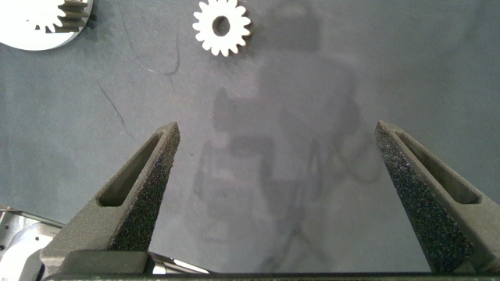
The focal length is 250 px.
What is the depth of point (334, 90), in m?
0.219
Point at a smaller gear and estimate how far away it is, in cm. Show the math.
Position in the image: (230, 14)
Opposite edges: (194, 28), (245, 28)
Apparent size = 245 - 194 = 51 px
Actual size ≈ 4.0 cm
Distance = focal length · actual size / apparent size = 250 · 4.0 / 51 = 19.6 cm
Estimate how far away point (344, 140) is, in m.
0.236
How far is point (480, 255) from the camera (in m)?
0.064
